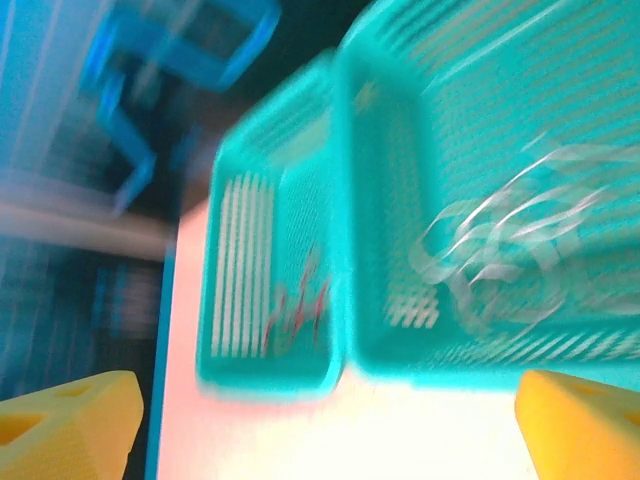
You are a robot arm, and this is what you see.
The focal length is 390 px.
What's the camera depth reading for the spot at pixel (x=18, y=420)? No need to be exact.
The spot at pixel (x=18, y=420) sits about 7 centimetres away.

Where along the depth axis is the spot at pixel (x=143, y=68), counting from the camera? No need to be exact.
Estimated at 50 centimetres.

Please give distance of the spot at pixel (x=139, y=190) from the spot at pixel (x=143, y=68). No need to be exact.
Approximately 33 centimetres.

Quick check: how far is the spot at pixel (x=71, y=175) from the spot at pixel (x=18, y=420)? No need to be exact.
roughly 78 centimetres

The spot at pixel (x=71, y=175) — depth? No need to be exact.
Around 72 centimetres.

